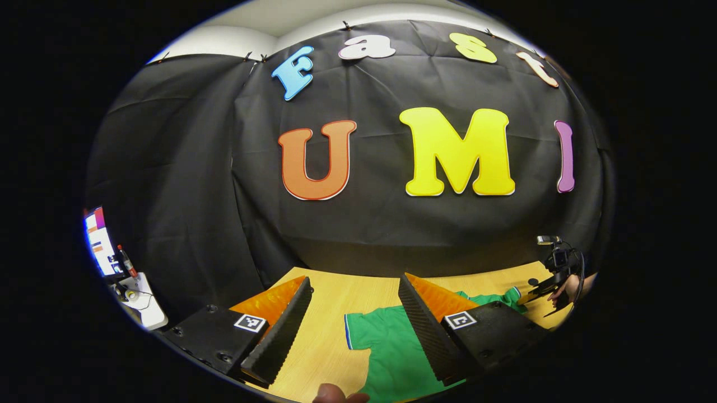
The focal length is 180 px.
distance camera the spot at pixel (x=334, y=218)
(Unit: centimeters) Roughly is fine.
58 cm.

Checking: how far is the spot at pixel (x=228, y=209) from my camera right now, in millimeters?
615 mm.

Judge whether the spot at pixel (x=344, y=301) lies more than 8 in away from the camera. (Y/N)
Y.

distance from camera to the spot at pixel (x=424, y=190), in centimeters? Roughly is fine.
48 cm.

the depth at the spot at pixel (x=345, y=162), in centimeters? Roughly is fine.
55 cm.

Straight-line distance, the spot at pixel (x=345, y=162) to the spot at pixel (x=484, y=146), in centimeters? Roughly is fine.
43 cm.

